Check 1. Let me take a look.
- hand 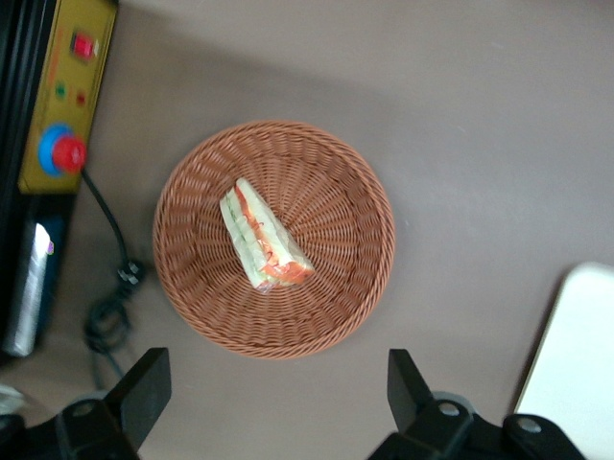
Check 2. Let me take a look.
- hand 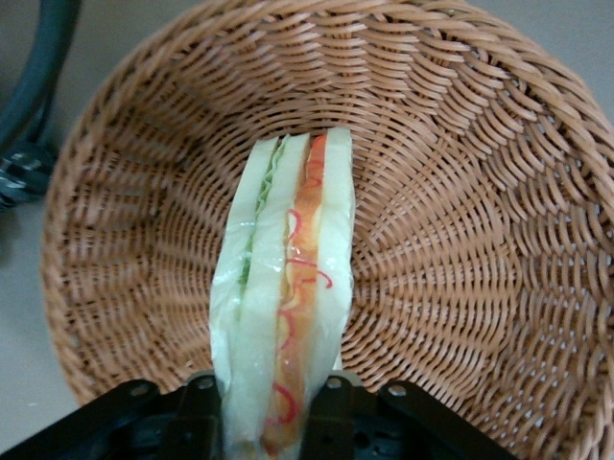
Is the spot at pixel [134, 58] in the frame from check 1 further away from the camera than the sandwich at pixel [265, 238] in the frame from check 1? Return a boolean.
true

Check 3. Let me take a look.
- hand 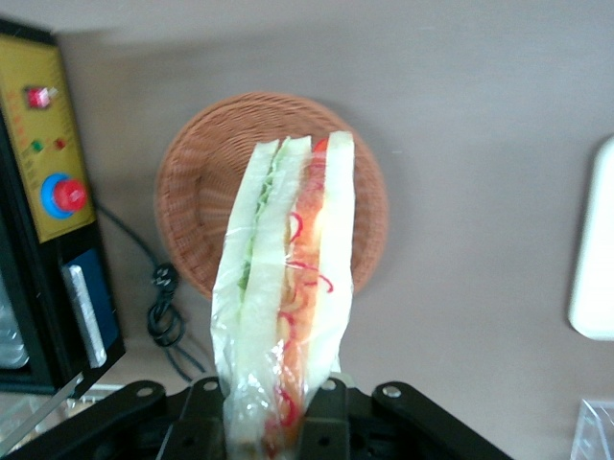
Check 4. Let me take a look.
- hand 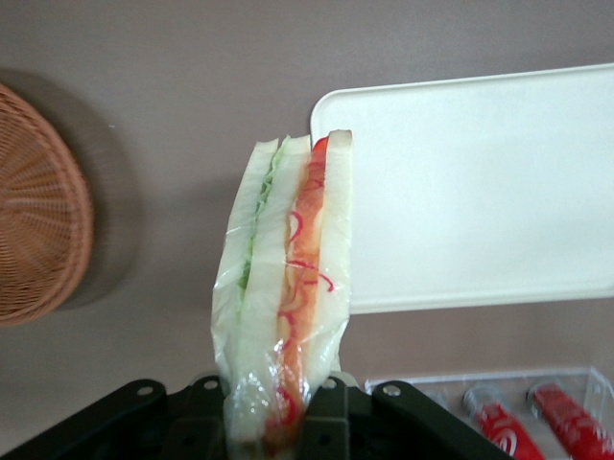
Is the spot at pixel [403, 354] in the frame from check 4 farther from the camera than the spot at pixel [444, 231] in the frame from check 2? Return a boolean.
true

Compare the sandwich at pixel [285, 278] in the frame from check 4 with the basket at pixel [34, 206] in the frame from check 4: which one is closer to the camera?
the sandwich

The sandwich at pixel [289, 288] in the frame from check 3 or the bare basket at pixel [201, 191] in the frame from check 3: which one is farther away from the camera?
the bare basket

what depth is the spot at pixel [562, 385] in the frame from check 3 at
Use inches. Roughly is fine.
21 in

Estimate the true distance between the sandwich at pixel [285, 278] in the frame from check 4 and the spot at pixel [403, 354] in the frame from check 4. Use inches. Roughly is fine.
16 in

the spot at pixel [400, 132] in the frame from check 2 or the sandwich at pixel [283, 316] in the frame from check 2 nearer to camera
the sandwich at pixel [283, 316] in the frame from check 2

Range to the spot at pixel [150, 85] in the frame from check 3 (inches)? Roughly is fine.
19 in

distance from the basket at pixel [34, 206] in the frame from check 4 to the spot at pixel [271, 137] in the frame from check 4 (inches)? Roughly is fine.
12 in

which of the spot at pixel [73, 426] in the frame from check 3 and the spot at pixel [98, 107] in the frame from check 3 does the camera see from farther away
the spot at pixel [98, 107] in the frame from check 3

